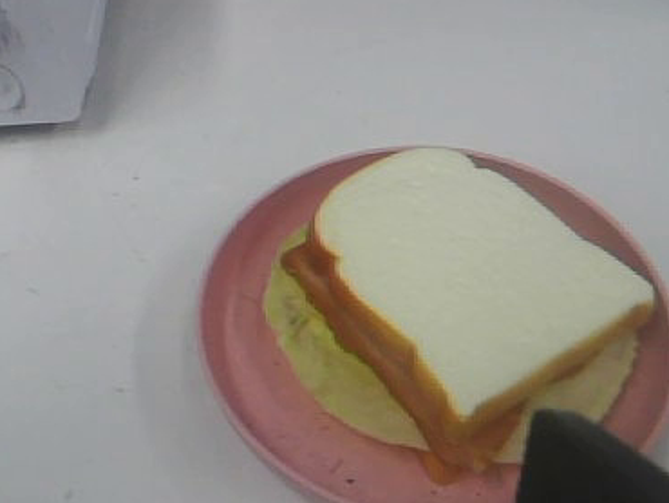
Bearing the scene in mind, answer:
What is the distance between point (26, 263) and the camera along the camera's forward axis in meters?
0.476

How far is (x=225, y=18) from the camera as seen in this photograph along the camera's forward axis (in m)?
0.616

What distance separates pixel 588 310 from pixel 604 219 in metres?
0.071

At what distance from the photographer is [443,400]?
14.05 inches

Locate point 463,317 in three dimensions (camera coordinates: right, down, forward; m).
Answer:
(0.052, 0.027, 0.378)

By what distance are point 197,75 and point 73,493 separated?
289mm

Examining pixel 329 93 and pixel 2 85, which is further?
pixel 329 93

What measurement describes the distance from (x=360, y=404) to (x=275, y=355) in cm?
5.9

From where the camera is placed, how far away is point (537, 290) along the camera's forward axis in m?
0.387

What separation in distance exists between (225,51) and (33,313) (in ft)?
0.756

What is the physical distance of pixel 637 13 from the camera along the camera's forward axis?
60.9 centimetres

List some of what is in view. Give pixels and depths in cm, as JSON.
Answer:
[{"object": "round pink plate", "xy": [243, 370], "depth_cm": 42.7}, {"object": "sandwich", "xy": [469, 288], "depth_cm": 38.8}]

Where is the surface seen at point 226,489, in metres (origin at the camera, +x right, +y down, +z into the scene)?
(-0.047, 0.103, 0.391)

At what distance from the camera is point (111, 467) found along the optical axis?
398mm

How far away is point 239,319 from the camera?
0.438 m

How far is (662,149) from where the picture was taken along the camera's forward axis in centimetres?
52.7

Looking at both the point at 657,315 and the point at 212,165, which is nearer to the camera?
the point at 657,315
